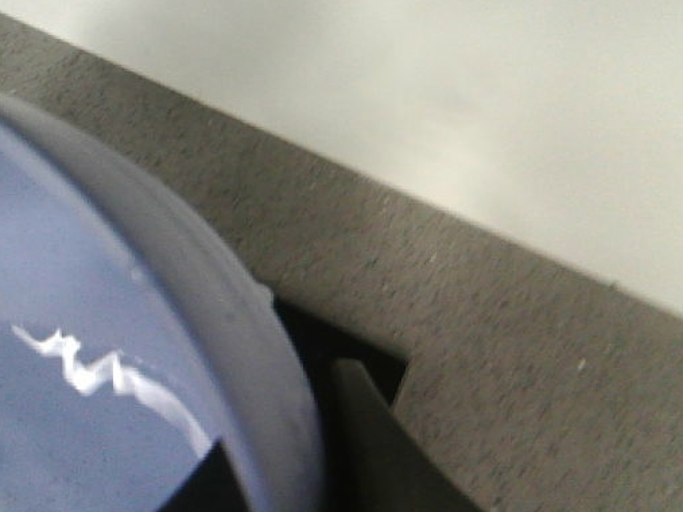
Measured from the camera, the surface at [120, 361] is 14.7 cm away.
Measured from the camera, the surface at [562, 472] is 37.4 cm away.
Measured from the camera, the surface at [558, 14] is 30.7 cm away.
